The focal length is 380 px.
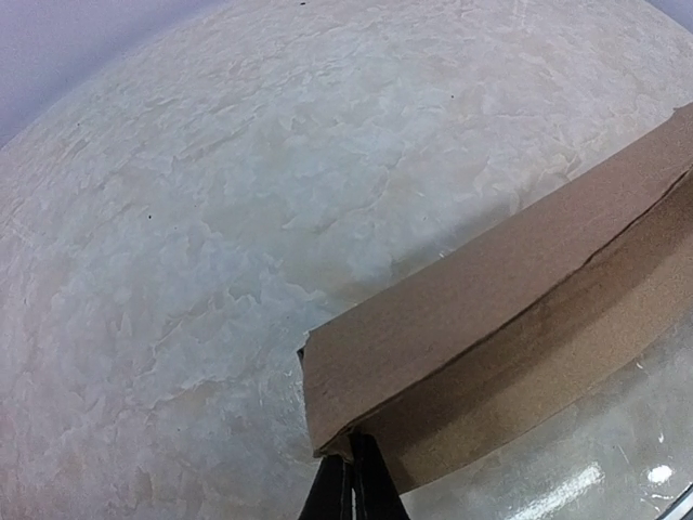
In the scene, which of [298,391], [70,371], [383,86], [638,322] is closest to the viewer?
[638,322]

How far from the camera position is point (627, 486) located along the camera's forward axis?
137mm

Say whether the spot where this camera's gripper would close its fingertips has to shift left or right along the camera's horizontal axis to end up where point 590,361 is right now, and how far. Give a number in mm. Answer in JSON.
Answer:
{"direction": "right", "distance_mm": 108}

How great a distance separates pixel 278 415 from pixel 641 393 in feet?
0.66

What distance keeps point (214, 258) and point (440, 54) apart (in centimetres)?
26.1

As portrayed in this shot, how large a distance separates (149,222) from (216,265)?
0.08 meters

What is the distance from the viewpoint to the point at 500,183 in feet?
0.76

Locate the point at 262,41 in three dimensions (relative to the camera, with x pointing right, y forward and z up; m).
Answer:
(-0.094, 0.369, 0.242)

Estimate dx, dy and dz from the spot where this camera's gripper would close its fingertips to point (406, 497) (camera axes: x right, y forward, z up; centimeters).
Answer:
(2.7, 6.7, -6.5)

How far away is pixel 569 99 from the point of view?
0.853 feet

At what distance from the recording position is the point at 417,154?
0.836ft

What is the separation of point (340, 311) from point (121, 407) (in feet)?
0.52

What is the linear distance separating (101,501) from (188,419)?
9.4 centimetres

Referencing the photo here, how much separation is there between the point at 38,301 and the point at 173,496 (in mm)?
219

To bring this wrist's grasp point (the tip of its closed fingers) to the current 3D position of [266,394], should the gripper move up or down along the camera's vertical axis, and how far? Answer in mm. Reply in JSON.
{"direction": "down", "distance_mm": 22}

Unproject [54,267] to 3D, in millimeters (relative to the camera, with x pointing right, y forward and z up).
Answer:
(-265, 275, -6)

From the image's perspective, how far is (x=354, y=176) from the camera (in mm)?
255

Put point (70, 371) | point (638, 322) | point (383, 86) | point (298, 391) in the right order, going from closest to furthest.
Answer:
1. point (638, 322)
2. point (298, 391)
3. point (70, 371)
4. point (383, 86)

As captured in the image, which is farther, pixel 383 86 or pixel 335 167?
pixel 383 86

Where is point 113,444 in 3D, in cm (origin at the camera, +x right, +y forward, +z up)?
(-15.1, 19.5, -11.9)

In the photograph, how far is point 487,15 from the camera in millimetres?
332

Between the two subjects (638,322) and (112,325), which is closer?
(638,322)

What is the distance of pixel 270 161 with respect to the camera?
10.86 inches

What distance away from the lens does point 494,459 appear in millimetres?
162

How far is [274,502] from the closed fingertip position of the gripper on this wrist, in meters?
0.11

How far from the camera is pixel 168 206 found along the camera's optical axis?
0.28 m

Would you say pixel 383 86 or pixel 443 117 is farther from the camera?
pixel 383 86
